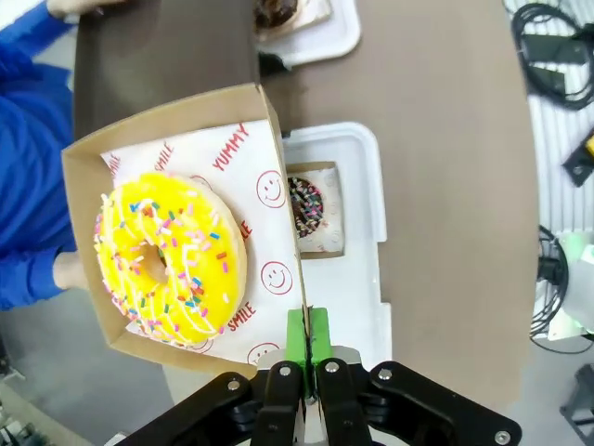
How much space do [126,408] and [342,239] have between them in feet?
8.298

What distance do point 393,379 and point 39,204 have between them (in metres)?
0.619

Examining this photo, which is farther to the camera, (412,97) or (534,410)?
(534,410)

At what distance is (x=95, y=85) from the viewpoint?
0.356 m

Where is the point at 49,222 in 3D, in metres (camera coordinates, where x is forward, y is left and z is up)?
(0.512, 0.464, 0.010)

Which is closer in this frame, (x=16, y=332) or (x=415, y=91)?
(x=415, y=91)

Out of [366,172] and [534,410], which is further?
[534,410]

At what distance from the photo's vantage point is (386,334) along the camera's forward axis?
50.8 centimetres

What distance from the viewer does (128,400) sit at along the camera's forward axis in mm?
2084

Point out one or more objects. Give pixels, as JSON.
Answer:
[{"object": "donut", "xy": [172, 255]}]

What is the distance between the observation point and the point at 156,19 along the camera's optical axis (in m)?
0.332

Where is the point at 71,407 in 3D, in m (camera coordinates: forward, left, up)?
(2.452, 2.240, -1.782)

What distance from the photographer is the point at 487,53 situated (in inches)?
16.17

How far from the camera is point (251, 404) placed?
8.9 cm

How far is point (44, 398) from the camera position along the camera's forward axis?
2.672 meters

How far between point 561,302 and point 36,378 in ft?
13.963

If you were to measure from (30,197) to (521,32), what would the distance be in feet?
3.183

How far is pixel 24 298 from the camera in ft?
1.395
